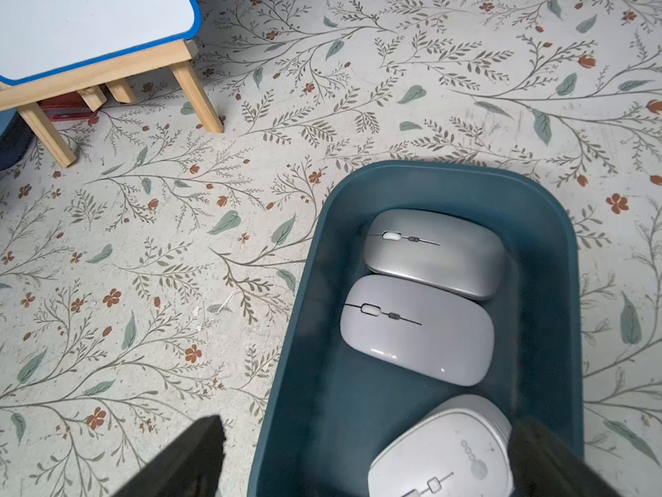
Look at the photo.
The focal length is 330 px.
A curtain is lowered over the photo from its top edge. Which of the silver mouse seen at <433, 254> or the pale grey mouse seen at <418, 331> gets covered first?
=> the silver mouse
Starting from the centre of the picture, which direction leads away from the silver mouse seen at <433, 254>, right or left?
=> left
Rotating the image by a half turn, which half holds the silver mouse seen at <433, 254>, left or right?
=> left
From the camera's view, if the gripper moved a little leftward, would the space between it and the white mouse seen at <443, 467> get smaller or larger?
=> larger
